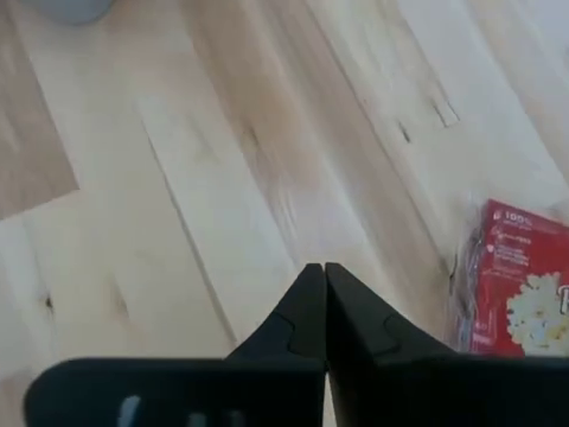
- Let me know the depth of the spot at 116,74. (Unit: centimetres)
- 23 cm
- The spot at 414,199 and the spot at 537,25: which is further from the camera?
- the spot at 537,25
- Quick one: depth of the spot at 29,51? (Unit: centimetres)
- 23 cm
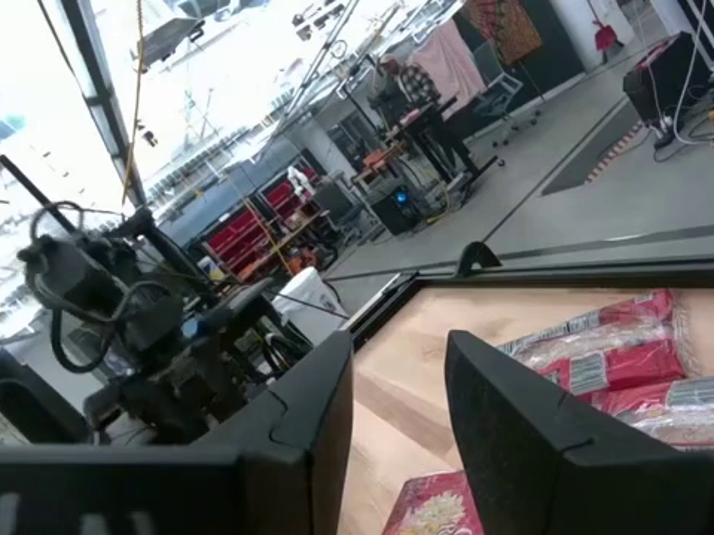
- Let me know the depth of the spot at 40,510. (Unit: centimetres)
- 3 cm
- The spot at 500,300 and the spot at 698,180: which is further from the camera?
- the spot at 698,180
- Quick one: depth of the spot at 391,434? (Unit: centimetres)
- 46 cm
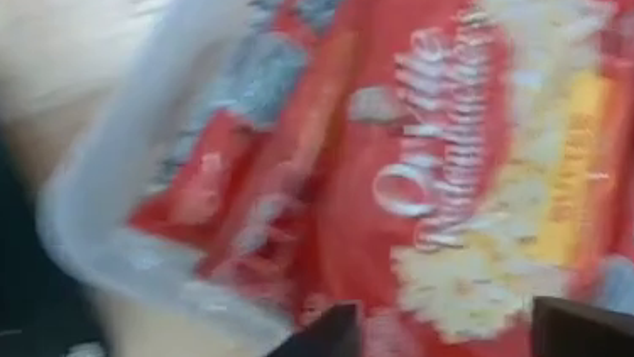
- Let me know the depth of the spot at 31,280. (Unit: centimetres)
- 17 cm
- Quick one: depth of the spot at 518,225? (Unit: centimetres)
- 16 cm
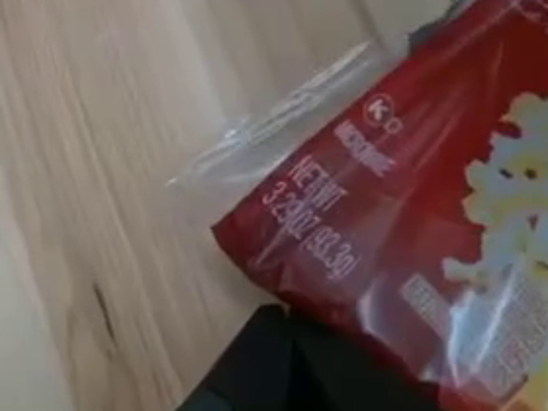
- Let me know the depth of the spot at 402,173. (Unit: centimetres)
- 11 cm
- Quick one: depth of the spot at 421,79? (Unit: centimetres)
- 11 cm
